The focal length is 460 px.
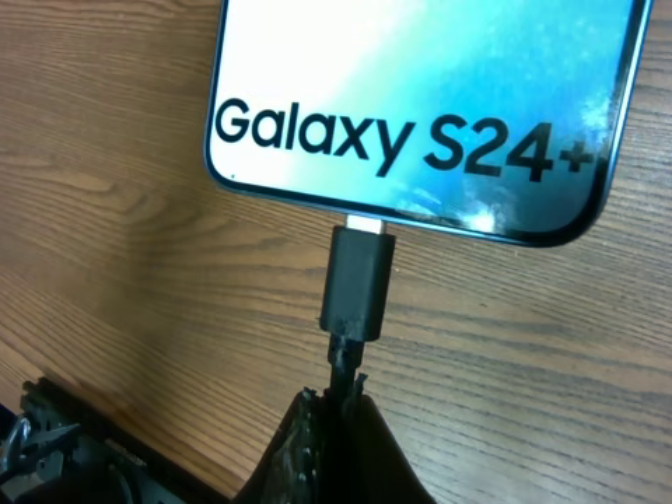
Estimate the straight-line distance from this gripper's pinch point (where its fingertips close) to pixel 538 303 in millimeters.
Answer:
180

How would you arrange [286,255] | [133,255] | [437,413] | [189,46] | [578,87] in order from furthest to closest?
[133,255] → [189,46] → [286,255] → [437,413] → [578,87]

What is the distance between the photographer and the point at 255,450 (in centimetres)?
33.2

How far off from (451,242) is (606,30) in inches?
7.83

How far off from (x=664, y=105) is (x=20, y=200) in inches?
21.15

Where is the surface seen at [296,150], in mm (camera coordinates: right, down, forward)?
(-7, -19, 85)

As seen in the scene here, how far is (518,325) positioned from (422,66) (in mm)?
203

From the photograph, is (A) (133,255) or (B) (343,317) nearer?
(B) (343,317)

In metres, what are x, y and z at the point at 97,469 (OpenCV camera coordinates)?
(-0.185, 0.169, 0.354)

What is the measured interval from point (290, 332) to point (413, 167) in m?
0.252

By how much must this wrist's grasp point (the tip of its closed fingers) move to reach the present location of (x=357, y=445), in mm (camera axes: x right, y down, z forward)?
(1, -4, -25)

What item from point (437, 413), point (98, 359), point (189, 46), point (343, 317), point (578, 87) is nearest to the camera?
point (578, 87)

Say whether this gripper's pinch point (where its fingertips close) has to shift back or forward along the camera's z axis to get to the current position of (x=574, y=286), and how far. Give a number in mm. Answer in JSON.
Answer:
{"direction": "forward", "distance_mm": 136}

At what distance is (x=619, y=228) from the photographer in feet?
0.725

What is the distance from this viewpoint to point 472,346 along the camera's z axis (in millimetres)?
257

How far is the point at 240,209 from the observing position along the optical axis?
1.082ft

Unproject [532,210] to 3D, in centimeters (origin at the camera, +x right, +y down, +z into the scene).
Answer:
(3.1, -0.6, 6.9)

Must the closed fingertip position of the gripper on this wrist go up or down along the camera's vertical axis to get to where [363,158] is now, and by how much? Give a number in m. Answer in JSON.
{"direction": "up", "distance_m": 0.051}

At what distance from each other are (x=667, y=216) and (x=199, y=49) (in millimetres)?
322

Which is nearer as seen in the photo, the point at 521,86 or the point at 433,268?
the point at 521,86

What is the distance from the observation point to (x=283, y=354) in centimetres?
31.8

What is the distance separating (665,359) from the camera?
0.703ft

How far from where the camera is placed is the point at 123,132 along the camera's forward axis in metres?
0.385

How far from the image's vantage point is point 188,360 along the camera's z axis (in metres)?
0.361

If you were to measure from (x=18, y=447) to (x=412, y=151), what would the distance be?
0.490 m

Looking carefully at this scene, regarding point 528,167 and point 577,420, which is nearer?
point 528,167

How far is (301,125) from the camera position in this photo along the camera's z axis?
3.31 inches
